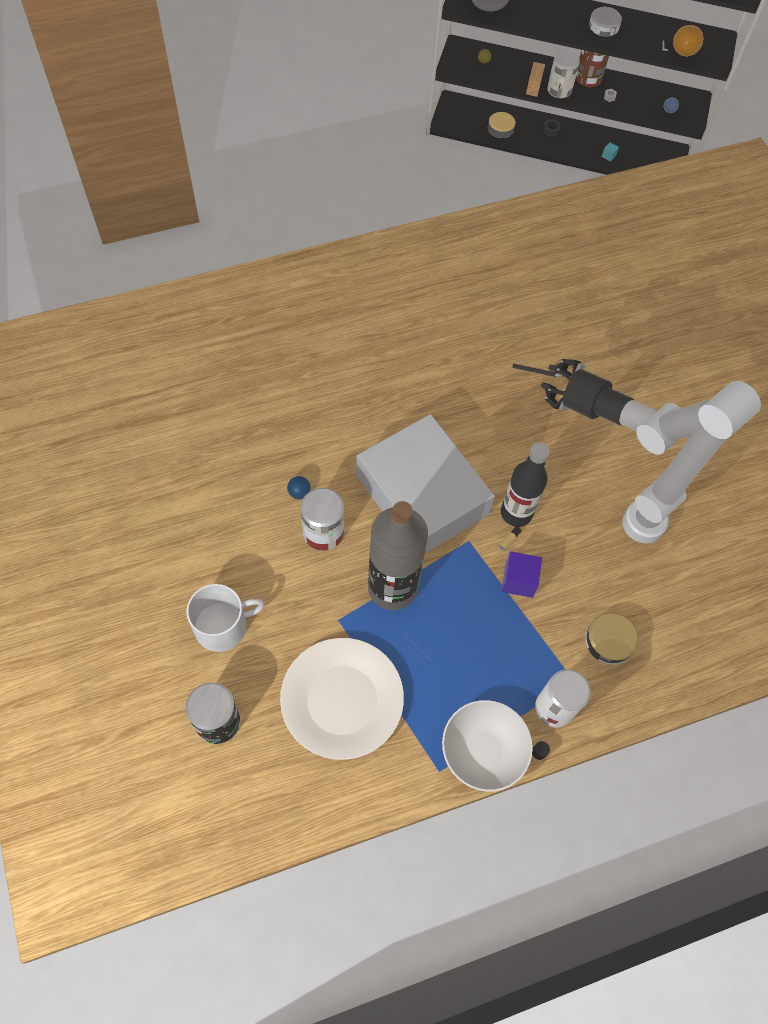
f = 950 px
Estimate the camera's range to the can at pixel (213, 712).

About 1.46 metres from the camera.

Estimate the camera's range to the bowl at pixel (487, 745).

About 1.56 metres from the camera.

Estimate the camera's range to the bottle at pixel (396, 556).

About 1.44 metres from the camera.

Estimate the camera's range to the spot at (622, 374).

About 1.89 metres from the camera.

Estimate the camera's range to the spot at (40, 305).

About 2.71 metres from the camera.

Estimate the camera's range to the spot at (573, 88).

About 2.86 metres from the camera.

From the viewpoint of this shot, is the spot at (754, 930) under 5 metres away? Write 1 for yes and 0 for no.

1

